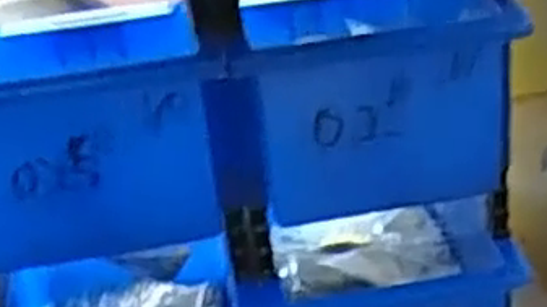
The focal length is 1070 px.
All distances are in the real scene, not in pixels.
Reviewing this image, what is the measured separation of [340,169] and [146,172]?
0.07 meters

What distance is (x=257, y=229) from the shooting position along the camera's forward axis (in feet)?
1.48

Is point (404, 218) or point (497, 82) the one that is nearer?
point (497, 82)

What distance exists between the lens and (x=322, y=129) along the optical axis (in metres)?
0.41

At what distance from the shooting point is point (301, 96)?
40.0 cm

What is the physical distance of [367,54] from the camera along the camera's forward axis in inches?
15.48

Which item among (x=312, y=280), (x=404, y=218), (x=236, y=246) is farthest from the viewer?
(x=404, y=218)

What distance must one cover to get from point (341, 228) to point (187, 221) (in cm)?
14.4

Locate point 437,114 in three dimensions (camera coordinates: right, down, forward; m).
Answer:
(0.063, -0.015, 0.413)

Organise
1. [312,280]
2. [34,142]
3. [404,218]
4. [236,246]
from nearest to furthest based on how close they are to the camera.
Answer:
1. [34,142]
2. [236,246]
3. [312,280]
4. [404,218]

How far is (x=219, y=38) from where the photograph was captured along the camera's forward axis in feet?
1.31

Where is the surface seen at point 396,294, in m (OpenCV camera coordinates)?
(0.052, 0.060, 0.450)

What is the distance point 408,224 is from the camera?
1.816ft

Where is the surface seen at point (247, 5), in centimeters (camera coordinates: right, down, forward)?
(-1.3, -7.3, 54.0)

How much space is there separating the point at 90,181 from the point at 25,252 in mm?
40

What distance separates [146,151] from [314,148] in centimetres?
6.3

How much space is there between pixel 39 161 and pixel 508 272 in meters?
0.20

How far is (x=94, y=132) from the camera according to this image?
395 mm

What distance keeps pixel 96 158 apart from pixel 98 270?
0.661 feet

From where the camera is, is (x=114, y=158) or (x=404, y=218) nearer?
(x=114, y=158)

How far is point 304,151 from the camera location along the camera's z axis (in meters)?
0.41

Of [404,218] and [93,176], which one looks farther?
[404,218]

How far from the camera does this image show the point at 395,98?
0.41 metres
